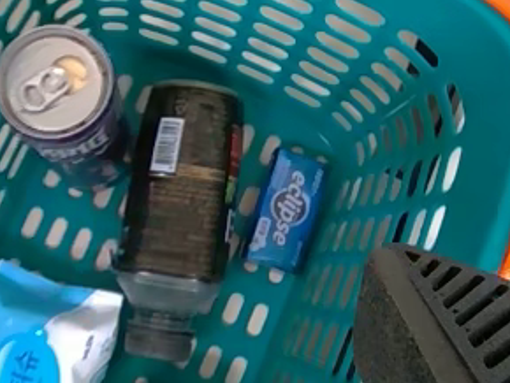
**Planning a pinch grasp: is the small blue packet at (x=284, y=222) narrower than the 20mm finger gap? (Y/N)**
N

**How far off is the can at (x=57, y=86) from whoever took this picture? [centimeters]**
Around 31.5cm

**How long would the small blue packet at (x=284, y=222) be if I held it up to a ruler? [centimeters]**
Around 7.5cm

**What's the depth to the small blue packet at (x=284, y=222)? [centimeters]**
Around 43.7cm

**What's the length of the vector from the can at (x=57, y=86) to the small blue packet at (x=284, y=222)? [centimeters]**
Around 18.8cm

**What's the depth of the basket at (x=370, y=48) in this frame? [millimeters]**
Around 361mm

